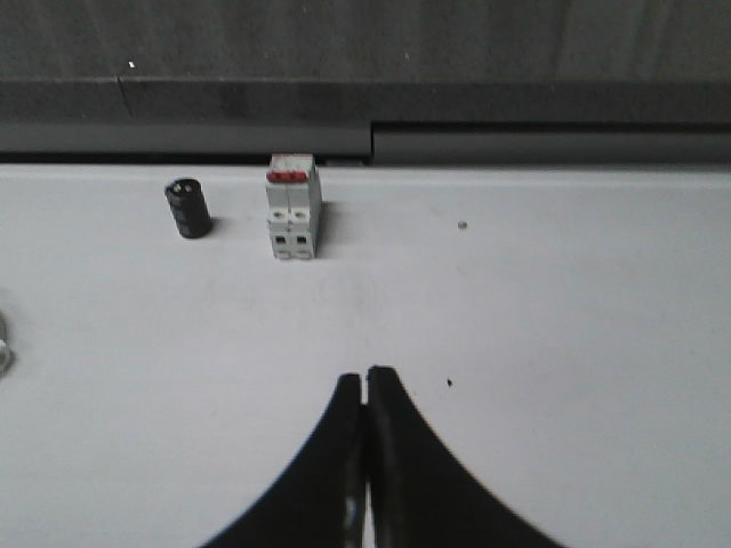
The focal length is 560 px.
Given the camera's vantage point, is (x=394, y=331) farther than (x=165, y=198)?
No

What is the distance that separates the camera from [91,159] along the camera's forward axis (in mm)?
591

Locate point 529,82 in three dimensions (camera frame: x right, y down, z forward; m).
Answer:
(0.146, -0.155, 0.493)

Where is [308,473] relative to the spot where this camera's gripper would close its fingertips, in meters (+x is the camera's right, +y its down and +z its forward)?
(-0.010, -0.003, -0.040)

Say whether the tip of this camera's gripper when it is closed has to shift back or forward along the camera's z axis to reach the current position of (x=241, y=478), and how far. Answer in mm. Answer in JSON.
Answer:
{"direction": "forward", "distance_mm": 225}

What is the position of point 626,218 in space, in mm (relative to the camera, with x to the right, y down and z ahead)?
(239, -38, 512)

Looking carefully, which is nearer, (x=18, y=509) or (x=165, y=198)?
(x=18, y=509)

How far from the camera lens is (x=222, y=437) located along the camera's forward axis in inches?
14.22

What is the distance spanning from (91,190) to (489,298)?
398 mm

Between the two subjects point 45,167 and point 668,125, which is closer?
point 668,125

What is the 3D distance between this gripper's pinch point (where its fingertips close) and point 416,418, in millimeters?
26

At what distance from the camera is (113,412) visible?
37.7cm

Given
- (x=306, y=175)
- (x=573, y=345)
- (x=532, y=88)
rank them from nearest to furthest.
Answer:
(x=573, y=345), (x=306, y=175), (x=532, y=88)

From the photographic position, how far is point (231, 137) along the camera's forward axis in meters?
0.561

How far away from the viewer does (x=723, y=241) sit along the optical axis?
1.598ft

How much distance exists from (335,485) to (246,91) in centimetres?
48.9

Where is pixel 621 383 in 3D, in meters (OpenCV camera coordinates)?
(0.177, 0.083, 0.385)

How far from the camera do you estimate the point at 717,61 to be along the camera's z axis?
0.511 metres

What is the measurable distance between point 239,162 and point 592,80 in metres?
0.345

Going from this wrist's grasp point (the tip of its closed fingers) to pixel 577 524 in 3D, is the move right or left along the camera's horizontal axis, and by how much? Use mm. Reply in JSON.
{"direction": "right", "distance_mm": 118}

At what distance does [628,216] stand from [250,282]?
1.122ft

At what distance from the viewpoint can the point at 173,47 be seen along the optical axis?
1.852 feet

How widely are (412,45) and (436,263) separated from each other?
22.8 centimetres

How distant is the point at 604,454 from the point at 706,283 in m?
0.191

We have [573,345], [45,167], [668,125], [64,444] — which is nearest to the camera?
[64,444]

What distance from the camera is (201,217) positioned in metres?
0.494

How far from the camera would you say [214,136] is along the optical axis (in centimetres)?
56.1
